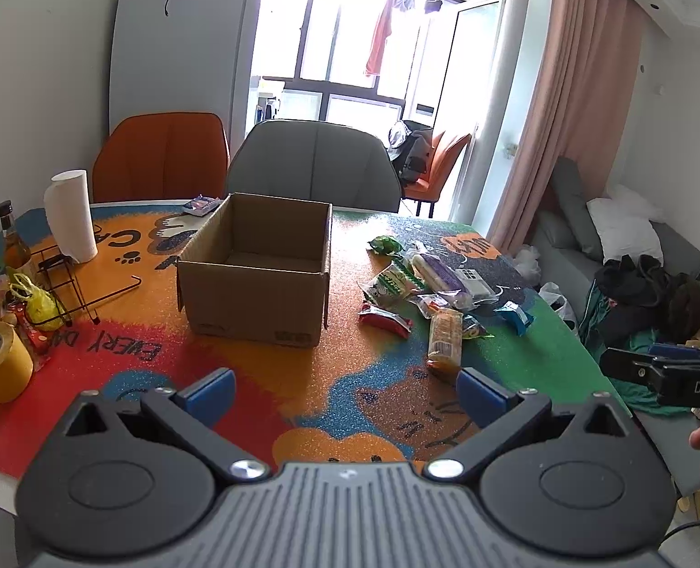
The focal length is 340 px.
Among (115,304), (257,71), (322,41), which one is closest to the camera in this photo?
(115,304)

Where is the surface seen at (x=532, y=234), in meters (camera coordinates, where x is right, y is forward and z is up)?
(1.234, 2.039, 0.338)

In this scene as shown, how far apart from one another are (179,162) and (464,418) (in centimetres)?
101.2

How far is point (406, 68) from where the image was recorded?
2.879 metres

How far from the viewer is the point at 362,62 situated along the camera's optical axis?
2824 mm

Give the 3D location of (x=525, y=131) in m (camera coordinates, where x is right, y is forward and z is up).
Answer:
(1.063, 1.694, 0.928)

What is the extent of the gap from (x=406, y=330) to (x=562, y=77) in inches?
79.68

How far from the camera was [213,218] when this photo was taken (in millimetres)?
397

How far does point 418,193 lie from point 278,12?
2.341 meters

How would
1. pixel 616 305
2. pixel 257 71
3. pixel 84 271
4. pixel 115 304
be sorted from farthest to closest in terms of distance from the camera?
pixel 616 305 > pixel 257 71 > pixel 84 271 > pixel 115 304

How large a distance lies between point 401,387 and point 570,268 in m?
1.825

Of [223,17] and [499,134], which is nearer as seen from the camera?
[223,17]

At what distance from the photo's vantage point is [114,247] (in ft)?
1.531

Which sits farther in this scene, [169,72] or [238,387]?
[169,72]

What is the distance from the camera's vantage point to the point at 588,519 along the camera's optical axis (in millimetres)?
36

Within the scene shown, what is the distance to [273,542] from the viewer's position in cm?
4.0

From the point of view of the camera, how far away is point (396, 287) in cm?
45.7

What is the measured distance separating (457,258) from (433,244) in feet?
0.195

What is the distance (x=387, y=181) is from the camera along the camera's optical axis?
88.6cm

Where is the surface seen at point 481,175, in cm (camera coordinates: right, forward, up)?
(84.0, 196.3, 69.5)

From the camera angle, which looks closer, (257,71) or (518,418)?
(518,418)

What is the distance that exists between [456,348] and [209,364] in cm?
28.0

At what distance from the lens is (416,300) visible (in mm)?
464
